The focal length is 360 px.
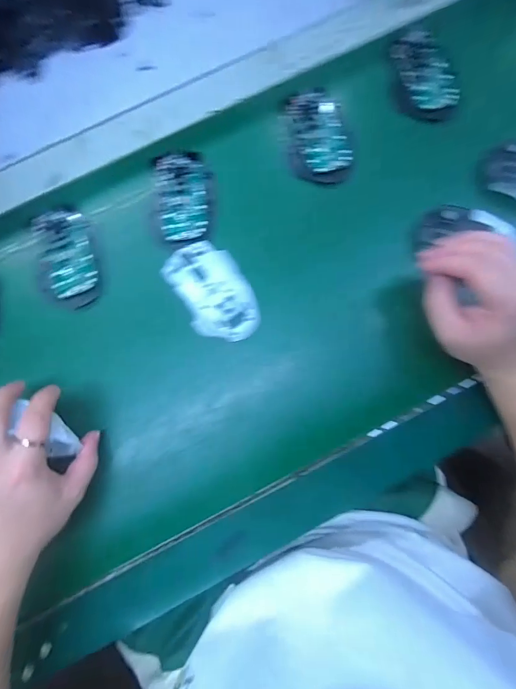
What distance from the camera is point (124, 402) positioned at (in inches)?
15.08

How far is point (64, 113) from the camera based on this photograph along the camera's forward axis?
437mm

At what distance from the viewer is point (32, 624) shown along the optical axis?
339 millimetres

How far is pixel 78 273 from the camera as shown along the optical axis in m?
0.397

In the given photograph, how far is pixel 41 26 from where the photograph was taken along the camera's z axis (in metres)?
0.443

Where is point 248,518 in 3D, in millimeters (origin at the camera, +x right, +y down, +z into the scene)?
(-10, 171, 358)

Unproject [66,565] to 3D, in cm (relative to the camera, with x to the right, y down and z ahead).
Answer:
(-18.8, 21.7, 35.7)

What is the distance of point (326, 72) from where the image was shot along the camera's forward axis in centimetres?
42.9

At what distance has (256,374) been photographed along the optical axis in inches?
15.47

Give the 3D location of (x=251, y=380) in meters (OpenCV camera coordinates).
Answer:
(-0.007, 0.039, 0.391)

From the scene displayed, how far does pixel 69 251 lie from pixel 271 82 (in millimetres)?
312

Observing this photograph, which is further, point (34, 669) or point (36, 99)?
point (36, 99)

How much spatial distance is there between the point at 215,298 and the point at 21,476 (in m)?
0.222

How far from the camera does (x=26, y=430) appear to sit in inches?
11.80

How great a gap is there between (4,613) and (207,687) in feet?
0.539

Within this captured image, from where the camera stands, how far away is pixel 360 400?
384mm

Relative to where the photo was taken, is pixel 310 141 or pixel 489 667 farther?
pixel 310 141

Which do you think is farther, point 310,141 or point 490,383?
point 310,141

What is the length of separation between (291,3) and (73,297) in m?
0.449

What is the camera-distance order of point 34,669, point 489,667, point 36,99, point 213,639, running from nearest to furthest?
point 489,667 < point 213,639 < point 34,669 < point 36,99

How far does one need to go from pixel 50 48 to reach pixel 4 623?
0.601 meters

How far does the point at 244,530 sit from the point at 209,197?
352 millimetres

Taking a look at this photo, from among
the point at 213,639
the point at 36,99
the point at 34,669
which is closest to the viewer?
the point at 213,639
